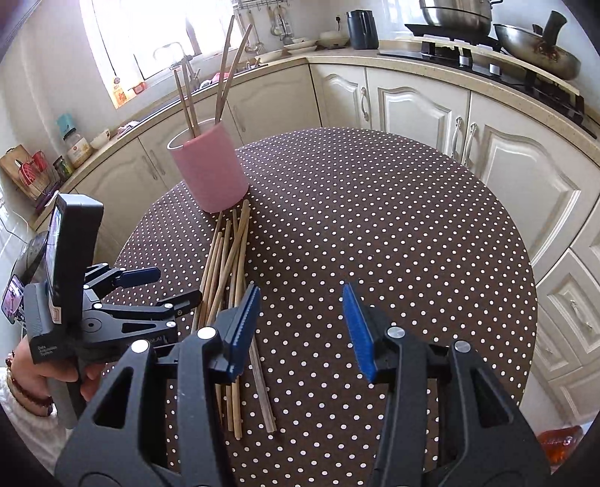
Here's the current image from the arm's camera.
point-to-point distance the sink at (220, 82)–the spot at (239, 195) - 15.7 centimetres.
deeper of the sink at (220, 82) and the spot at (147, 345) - The sink at (220, 82).
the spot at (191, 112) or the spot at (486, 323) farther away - The spot at (191, 112).
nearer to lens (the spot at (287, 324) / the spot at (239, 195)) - The spot at (287, 324).
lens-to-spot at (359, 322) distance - 8.8 centimetres.
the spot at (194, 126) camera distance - 28.0 centimetres.
